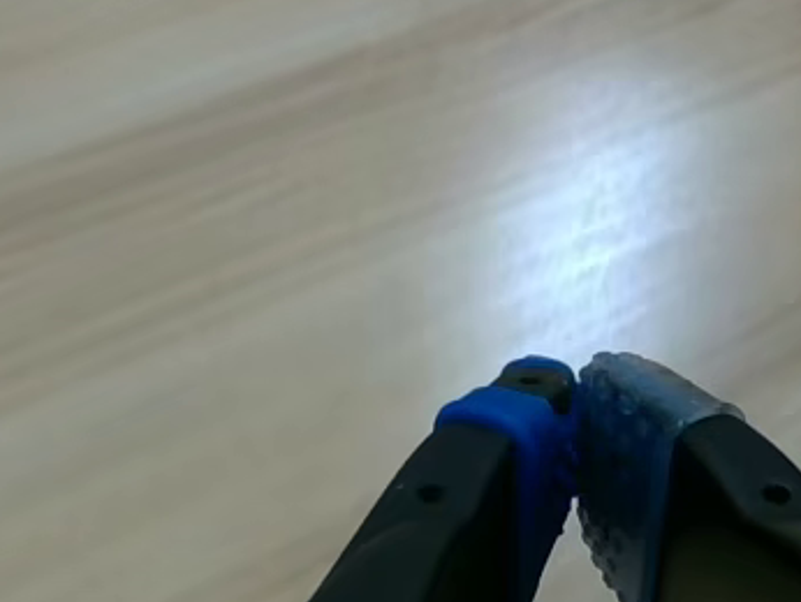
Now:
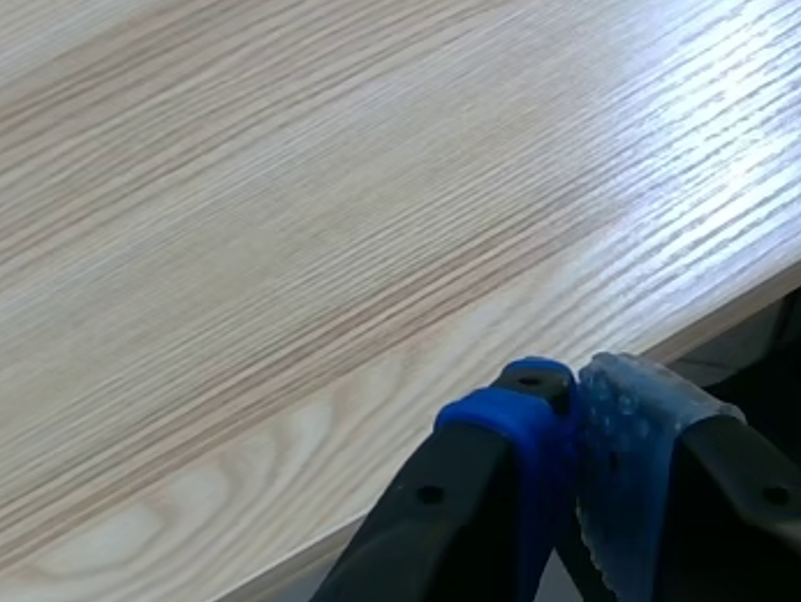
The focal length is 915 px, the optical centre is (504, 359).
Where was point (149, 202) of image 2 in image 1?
[165, 342]
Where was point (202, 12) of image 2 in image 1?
[228, 132]
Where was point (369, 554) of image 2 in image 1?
on the gripper
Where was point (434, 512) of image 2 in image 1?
on the gripper
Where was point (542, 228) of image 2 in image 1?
hidden
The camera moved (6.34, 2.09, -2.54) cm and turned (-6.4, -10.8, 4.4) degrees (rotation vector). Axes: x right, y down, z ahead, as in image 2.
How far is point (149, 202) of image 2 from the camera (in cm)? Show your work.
In image 1: (165, 342)
Lens distortion: small
With the camera's turn undone = (165, 342) rotated by (6.4, 10.8, -4.4) degrees = (345, 261)
Parallax in x = 345 - 149 = 196 px
Pixels from centre = 345 - 504 = -159 px
Depth = (focal length * move right - pixels from centre * move ahead) / parallax = (915 * 6.34 - (-159) * (-2.54)) / 196 = (5801.1 - 403.86) / 196 = 5397.24 / 196 = 27.5 cm
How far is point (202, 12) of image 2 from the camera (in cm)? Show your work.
In image 1: (228, 132)
Lens distortion: small
With the camera's turn undone = (228, 132) rotated by (6.4, 10.8, -4.4) degrees = (382, 47)
Parallax in x = 382 - 202 = 180 px
Pixels from centre = 382 - 504 = -122 px
Depth = (focal length * move right - pixels from centre * move ahead) / parallax = (915 * 6.34 - (-122) * (-2.54)) / 180 = (5801.1 - 309.88) / 180 = 5491.22 / 180 = 30.5 cm
